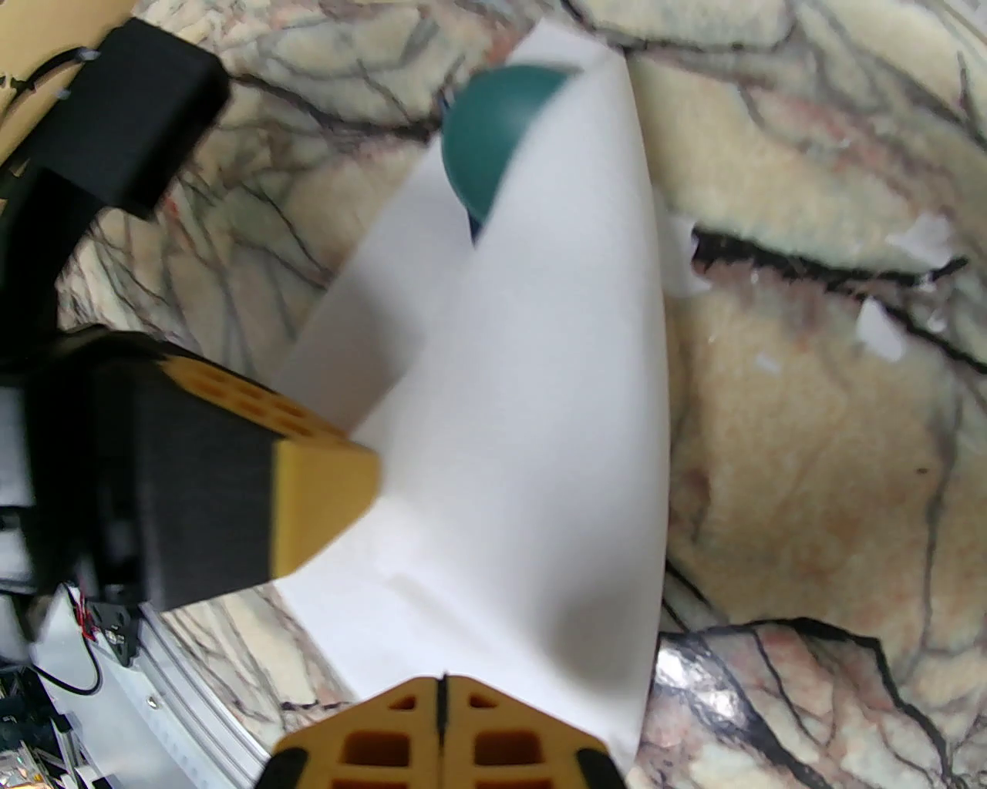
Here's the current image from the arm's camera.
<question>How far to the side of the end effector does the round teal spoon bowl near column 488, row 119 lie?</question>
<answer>Right: 0.8 cm</answer>
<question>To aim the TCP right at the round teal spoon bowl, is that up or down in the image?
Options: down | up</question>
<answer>up</answer>
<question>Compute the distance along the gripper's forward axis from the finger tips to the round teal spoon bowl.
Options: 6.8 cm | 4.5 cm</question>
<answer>6.8 cm</answer>
